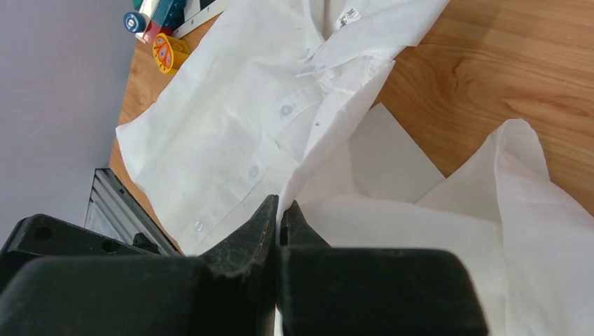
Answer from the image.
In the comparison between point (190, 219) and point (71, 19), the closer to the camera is point (190, 219).
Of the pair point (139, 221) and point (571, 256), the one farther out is point (139, 221).
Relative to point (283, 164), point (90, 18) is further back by 193 mm.
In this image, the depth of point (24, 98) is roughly 489 mm.
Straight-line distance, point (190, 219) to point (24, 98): 397 mm.
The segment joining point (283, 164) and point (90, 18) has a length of 459 mm.
